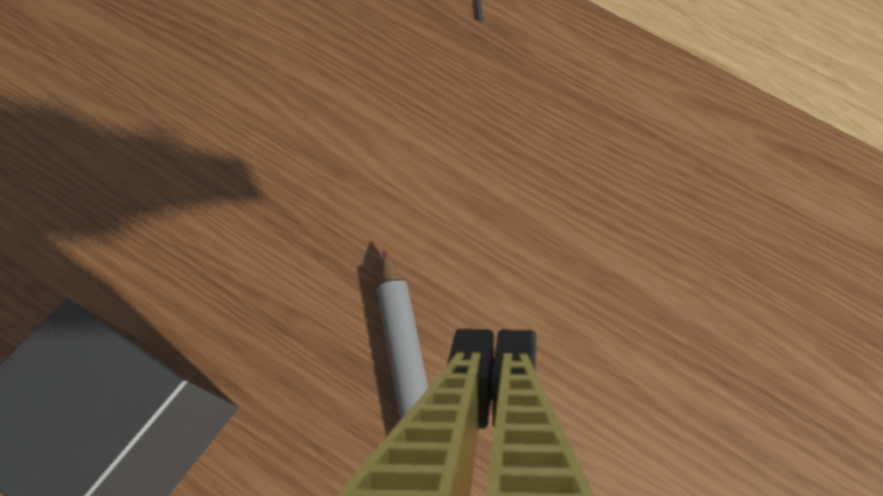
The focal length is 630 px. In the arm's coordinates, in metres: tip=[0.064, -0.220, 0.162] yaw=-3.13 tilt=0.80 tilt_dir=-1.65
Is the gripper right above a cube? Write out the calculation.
Cube: pixel (98, 424)
Going straight down, the gripper lands at: (485, 414)
Offset right in the image ≈ -0.117 m
Offset up in the image ≈ -0.015 m
Image right, in the arm's axes = (cos(yaw), sin(yaw)) = (cos(-3.13), sin(-3.13)) = (-1.000, -0.012)
Image up, in the arm's axes = (-sin(yaw), cos(yaw)) = (0.012, -1.000)
Move = offset right × image right + offset up × image up = -0.117 × (-1.000, -0.012) + (-0.015) × (0.012, -1.000) = (0.117, 0.016) m
Goal = tip + move = (0.064, -0.220) + (0.117, 0.016) = (0.181, -0.204) m
Distance to move = √(0.117² + 0.016²) = 0.118 m
Lined up (within 0.02 m)? 0.118 ≥ 0.02, so no
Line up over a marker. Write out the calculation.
Marker: pixel (401, 337)
Going straight down, the gripper lands at: (485, 414)
Offset right in the image ≈ -0.035 m
Offset up in the image ≈ 0.026 m
Image right, in the arm's axes = (cos(yaw), sin(yaw)) = (cos(-3.13), sin(-3.13)) = (-1.000, -0.012)
Image up, in the arm's axes = (-sin(yaw), cos(yaw)) = (0.012, -1.000)
Move = offset right × image right + offset up × image up = -0.035 × (-1.000, -0.012) + 0.026 × (0.012, -1.000) = (0.035, -0.026) m
Goal = tip + move = (0.064, -0.220) + (0.035, -0.026) = (0.099, -0.246) m
Distance to move = √(0.035² + (-0.026)²) = 0.044 m
Lined up already (within 0.02 m)? 0.044 ≥ 0.02, so no
